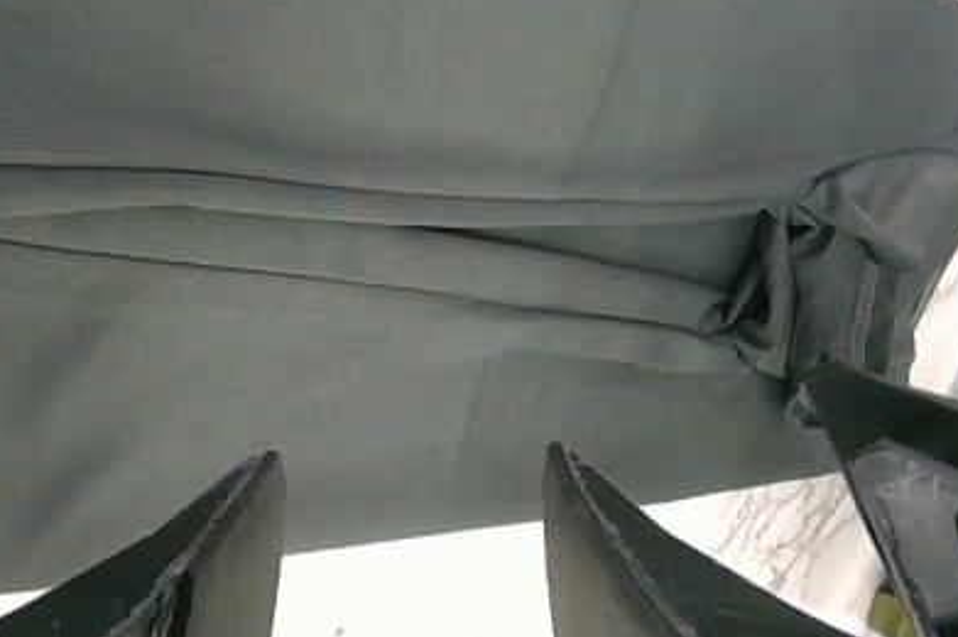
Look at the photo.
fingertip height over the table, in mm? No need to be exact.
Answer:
105
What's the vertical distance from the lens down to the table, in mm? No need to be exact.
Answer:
202
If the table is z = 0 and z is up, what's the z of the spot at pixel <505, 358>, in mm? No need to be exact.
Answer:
0
